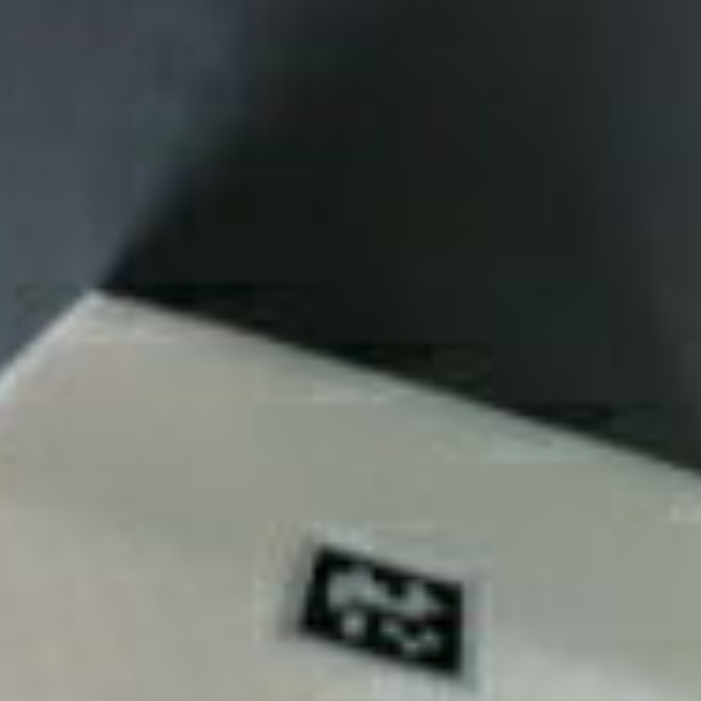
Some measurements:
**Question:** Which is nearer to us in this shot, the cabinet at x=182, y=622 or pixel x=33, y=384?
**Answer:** The cabinet at x=182, y=622.

